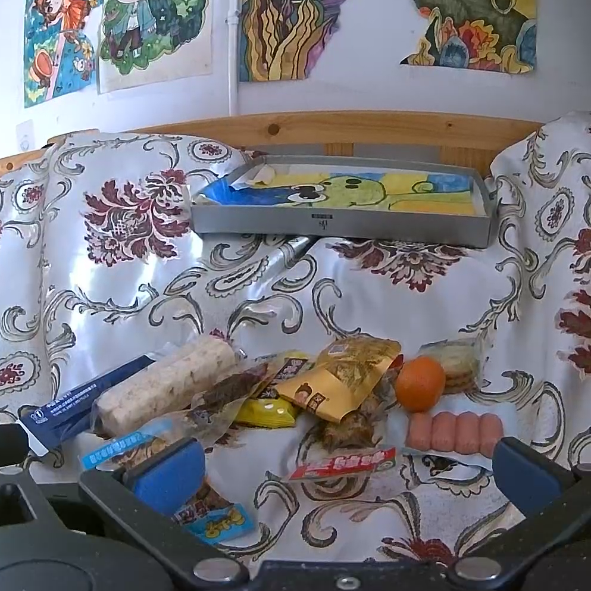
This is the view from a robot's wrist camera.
[request] In the image, should the shallow grey metal tray at (344,230) move up or down to reach the yellow-brown crinkled packet at (338,380)?
[reply] down
[request] Is the width of the small round orange at (419,384) smaller than 17 mm?
[reply] No
[request] When the yellow-brown crinkled packet at (338,380) is moved over to the shallow grey metal tray at (344,230), does it end up farther from the camera or closer to it?
[reply] farther
